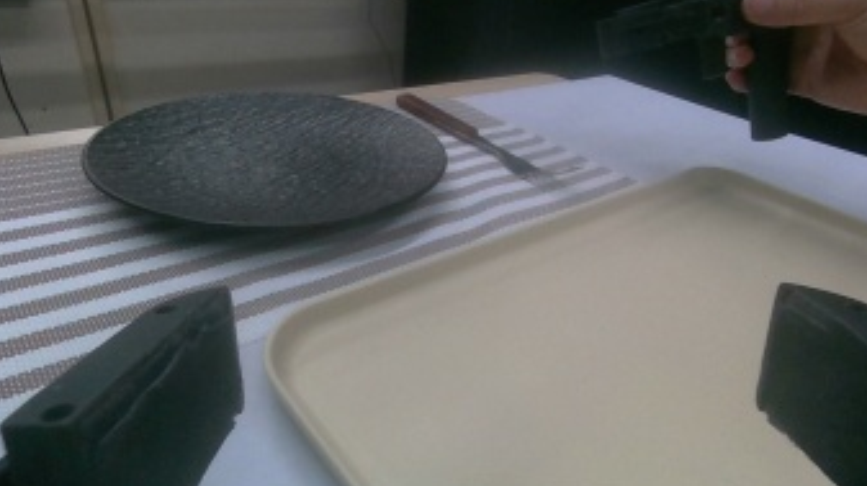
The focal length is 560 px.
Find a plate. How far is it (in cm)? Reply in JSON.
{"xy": [243, 160], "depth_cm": 35.6}
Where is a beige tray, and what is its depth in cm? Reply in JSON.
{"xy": [515, 384], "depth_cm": 22.2}
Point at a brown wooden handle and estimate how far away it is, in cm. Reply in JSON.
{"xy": [464, 124], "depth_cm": 47.1}
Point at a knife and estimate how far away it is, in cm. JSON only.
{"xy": [410, 99], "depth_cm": 52.1}
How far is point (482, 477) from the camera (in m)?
0.184
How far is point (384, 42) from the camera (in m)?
1.773
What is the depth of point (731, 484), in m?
0.193
